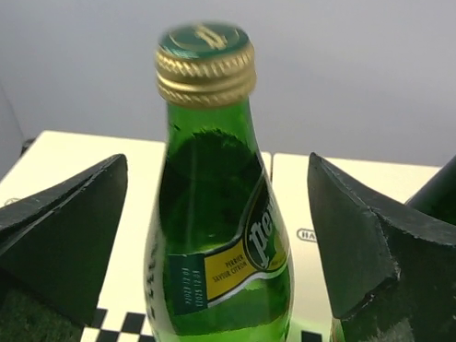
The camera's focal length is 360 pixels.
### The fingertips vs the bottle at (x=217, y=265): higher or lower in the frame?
Higher.

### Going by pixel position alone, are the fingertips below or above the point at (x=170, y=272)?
Above.

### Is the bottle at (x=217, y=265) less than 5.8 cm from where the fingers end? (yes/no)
Yes.

